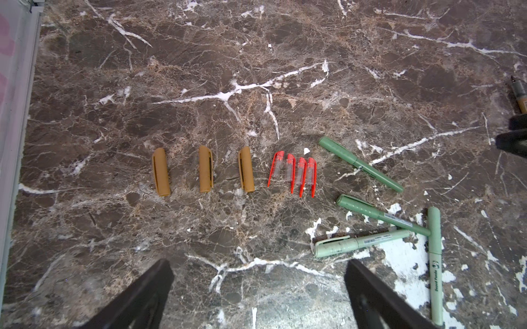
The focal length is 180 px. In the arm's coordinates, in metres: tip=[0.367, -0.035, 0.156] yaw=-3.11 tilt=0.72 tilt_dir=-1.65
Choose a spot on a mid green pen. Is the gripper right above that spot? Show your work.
Mid green pen: at (326, 143)
Spot straight below the gripper: (242, 237)
Gap right in the picture ≈ 0.119 m
Gap up in the picture ≈ 0.118 m
Picture right, in the arm's axes = (cos(yaw), sin(yaw)) = (cos(-3.11), sin(-3.11)) = (-1.000, -0.032)
Picture up, in the arm's axes = (-sin(yaw), cos(yaw)) = (0.032, -1.000)
Move = gap right · picture right + gap up · picture up = 0.119 · (-1.000, -0.032) + 0.118 · (0.032, -1.000) = (-0.115, -0.122) m
Target = tip + move = (0.367, -0.035) + (-0.115, -0.122) = (0.252, -0.157) m
Length of the move = √((-0.115)² + (-0.122)²) = 0.168 m
Lined up (within 0.02 m)? 0.168 ≥ 0.02, so no
